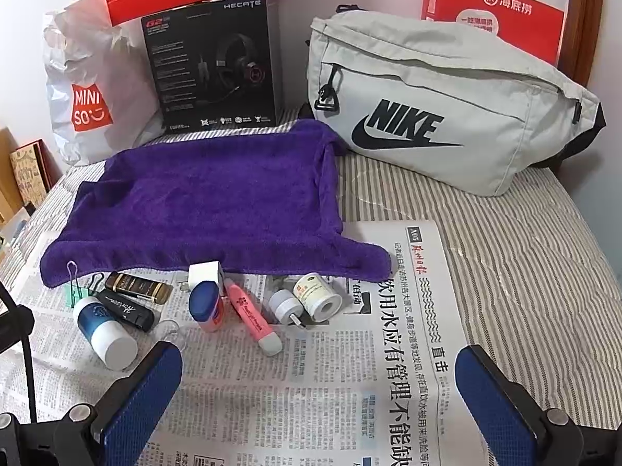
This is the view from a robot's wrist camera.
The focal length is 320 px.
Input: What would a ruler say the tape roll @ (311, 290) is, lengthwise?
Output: 4.1 centimetres
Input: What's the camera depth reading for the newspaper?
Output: 19.1 centimetres
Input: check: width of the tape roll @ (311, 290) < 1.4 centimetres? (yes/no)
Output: no
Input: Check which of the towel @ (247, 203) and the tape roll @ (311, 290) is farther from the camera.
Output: the towel
